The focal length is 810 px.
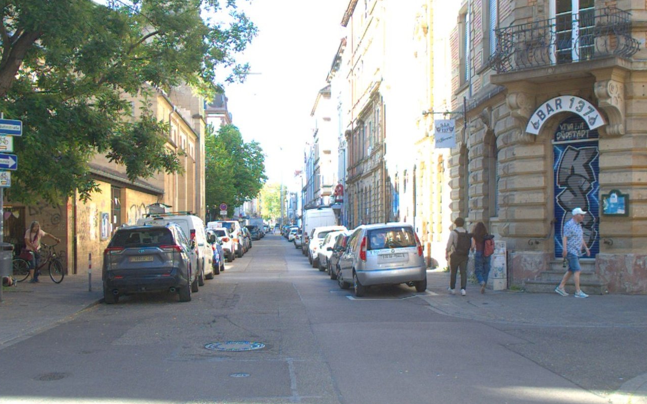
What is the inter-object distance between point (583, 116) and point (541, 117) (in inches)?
34.8

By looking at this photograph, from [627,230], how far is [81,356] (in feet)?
39.8

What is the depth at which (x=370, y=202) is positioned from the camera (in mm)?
49475

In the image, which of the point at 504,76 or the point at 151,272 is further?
the point at 504,76

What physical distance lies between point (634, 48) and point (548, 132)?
244 centimetres

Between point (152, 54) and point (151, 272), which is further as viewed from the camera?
point (152, 54)

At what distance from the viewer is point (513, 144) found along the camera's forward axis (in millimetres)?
19353

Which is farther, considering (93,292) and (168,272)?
(93,292)

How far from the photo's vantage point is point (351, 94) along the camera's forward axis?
58.9 m

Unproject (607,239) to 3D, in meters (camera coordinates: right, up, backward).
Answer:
(6.05, -0.76, -17.54)

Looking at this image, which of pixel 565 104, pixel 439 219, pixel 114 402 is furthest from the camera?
pixel 439 219

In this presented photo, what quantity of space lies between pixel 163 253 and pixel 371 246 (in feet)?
16.0

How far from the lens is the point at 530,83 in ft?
60.1

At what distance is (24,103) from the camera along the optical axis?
17.8 m

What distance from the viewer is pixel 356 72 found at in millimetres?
55805

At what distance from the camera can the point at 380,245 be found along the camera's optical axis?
1896cm

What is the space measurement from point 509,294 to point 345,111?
156 feet

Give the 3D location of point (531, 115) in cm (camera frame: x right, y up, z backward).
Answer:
(465, 185, -1850)

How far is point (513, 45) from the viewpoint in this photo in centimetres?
1925

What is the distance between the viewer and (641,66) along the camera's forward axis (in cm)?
1707

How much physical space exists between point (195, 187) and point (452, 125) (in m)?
48.6

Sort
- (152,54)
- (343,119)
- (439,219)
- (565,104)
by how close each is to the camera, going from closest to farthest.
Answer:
(565,104) < (152,54) < (439,219) < (343,119)

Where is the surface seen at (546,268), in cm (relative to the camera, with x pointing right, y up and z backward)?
(499, -142, -1838)
